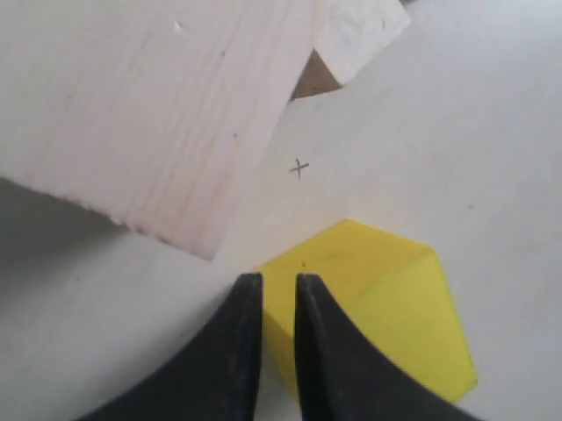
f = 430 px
Can you see whether the spot at (558, 104) or the yellow cube at pixel (378, 290) is farther from the camera?
Answer:
spot at (558, 104)
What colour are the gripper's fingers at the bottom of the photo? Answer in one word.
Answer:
Black
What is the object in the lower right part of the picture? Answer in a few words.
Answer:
A yellow block
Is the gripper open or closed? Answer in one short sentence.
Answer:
The gripper looks nearly closed, with just a narrow gap between its two dark fingers.
